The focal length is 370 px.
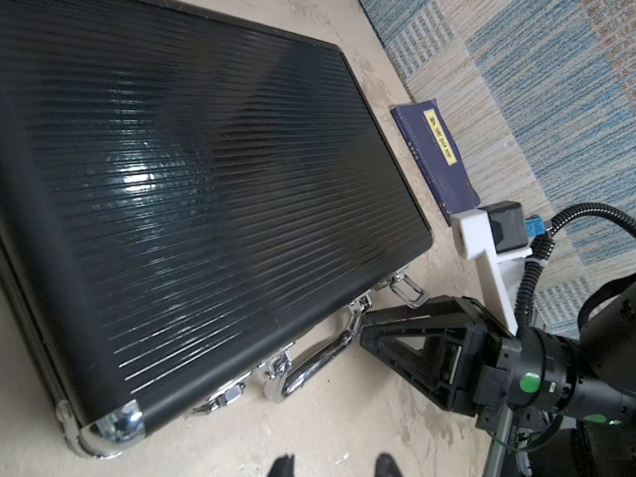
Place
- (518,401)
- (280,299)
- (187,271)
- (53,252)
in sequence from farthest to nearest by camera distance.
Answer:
(518,401) > (280,299) > (187,271) > (53,252)

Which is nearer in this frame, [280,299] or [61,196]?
[61,196]

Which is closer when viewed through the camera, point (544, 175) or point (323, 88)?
point (323, 88)

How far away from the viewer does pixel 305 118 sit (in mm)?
287

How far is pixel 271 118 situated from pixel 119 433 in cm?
19.3

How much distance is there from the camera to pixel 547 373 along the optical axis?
25.2 centimetres

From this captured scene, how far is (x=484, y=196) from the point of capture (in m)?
0.66

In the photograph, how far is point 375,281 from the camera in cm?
26.9

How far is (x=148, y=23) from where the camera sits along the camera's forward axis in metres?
0.22

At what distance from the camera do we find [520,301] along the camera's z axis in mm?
260

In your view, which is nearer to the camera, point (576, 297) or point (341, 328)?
point (341, 328)

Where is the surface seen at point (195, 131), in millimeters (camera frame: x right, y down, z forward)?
(-66, -54, 211)

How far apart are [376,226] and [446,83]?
0.45m

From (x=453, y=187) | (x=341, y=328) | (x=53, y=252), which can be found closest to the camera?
(x=53, y=252)

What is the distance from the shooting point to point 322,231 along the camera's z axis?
24.8 cm

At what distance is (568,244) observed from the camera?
595mm

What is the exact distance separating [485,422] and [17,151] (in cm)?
29.6

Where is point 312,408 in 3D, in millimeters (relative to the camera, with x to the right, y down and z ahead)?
(-3, 112, 259)

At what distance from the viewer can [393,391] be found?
32.0 centimetres

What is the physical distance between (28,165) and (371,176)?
0.23m

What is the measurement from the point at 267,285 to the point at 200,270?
1.46 inches

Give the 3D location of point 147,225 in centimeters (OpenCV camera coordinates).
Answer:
(-7.5, -0.5, 17.1)

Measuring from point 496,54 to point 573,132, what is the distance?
164 mm
